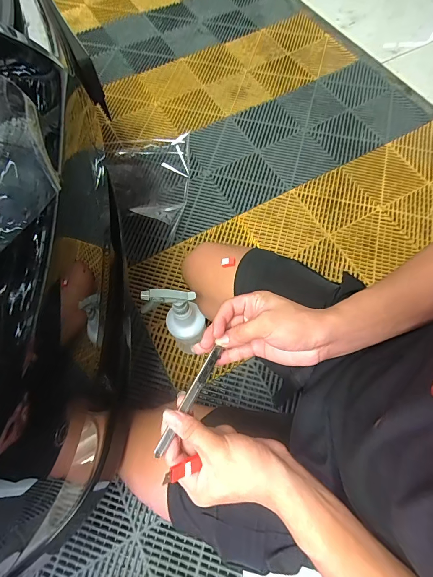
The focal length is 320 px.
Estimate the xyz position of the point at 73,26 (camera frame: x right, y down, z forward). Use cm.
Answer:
(-66.2, -121.3, 148.4)

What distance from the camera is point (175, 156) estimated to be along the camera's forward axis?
108.1 centimetres

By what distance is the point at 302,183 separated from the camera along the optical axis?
40.47 inches

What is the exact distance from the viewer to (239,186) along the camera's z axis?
1.035 m

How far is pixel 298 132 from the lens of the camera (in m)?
1.118

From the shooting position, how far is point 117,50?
1.334m

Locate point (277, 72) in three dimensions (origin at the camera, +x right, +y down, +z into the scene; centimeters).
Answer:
(23.9, -84.0, 124.5)

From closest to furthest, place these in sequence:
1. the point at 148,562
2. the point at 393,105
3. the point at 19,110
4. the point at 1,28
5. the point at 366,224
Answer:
the point at 19,110
the point at 1,28
the point at 148,562
the point at 366,224
the point at 393,105

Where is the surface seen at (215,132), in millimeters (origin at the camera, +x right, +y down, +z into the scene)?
(-5, -547, 1126)

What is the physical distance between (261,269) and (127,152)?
0.765 meters

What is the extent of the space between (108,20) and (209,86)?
2.248ft

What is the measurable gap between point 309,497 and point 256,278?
1.144 feet

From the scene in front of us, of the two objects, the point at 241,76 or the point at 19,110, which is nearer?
the point at 19,110

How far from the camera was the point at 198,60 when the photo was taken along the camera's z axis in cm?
128.4

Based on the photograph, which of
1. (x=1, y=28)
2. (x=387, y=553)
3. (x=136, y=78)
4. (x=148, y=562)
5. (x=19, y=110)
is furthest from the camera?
(x=136, y=78)

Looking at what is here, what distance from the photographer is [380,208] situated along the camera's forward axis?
97.6 centimetres

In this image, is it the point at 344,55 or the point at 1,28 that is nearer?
the point at 1,28

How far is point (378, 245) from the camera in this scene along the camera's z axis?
0.924 meters

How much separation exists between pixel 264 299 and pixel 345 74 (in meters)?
1.226

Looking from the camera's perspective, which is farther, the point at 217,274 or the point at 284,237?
the point at 284,237

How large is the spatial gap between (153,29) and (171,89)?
15.50 inches

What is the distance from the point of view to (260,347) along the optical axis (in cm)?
39.1

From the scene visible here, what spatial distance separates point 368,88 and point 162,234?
36.58 inches
